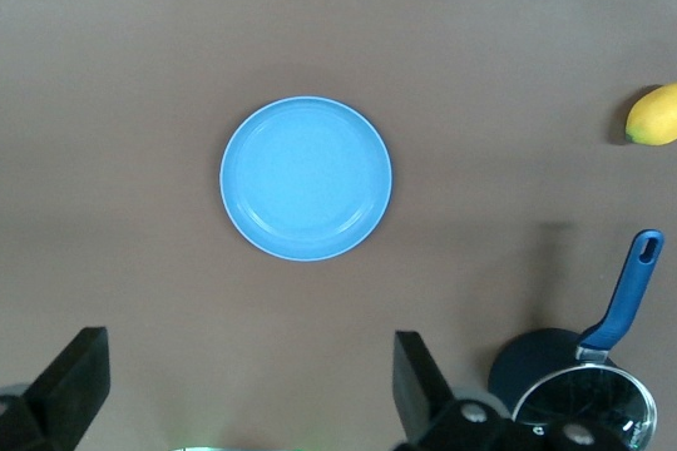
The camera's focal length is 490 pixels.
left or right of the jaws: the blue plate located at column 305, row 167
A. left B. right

B

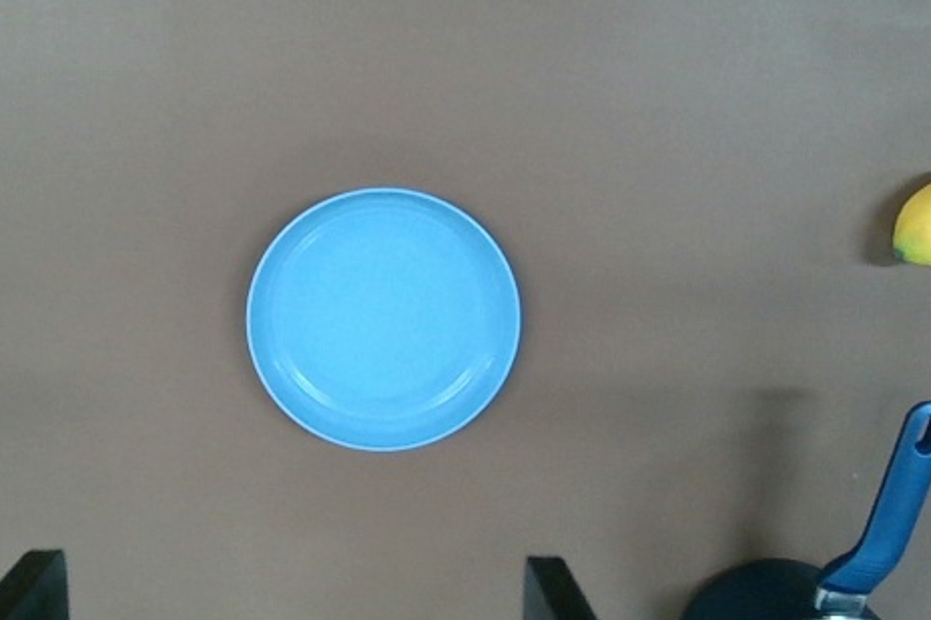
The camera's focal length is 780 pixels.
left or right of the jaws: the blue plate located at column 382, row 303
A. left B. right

B

